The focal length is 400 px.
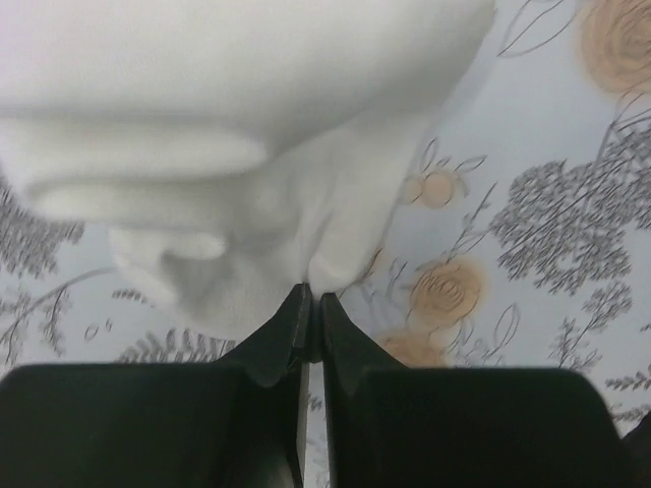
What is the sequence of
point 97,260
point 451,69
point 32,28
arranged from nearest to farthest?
point 32,28
point 451,69
point 97,260

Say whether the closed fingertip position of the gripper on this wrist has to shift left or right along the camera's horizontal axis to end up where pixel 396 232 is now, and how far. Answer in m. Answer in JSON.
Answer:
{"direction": "right", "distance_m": 0.030}

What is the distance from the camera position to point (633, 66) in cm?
12.3

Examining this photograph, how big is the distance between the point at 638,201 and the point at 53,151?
7.13 inches

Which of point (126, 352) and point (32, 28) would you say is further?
point (126, 352)

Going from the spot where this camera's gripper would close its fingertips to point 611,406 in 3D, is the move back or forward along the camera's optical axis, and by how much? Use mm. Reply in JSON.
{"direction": "forward", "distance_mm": 27}

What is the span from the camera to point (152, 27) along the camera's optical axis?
0.233 feet

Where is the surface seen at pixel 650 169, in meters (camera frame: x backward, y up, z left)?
(-0.136, 0.027, -0.115)

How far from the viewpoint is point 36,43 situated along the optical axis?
7.2cm

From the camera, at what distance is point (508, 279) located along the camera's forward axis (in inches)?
6.00

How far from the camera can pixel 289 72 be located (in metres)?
0.076

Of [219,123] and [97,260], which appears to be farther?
[97,260]

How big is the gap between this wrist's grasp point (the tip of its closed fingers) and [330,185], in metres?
0.042

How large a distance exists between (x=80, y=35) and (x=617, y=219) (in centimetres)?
17.0

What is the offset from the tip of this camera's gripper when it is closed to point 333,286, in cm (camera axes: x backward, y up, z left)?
(-0.2, 0.3, -0.7)

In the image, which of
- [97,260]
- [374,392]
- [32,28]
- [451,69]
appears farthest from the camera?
[97,260]

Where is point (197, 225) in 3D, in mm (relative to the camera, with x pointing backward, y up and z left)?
(-112, 6, 34)

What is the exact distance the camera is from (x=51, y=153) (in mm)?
89

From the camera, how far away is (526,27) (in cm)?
12.0

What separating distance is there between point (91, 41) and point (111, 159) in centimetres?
2.5

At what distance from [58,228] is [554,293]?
19.1 centimetres

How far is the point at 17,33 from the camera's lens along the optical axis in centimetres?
7.2

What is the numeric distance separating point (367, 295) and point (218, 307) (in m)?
0.059

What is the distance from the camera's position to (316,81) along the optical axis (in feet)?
0.256

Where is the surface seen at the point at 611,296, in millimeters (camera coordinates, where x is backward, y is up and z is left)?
(-155, -19, -115)

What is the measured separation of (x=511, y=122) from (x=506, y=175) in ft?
0.058
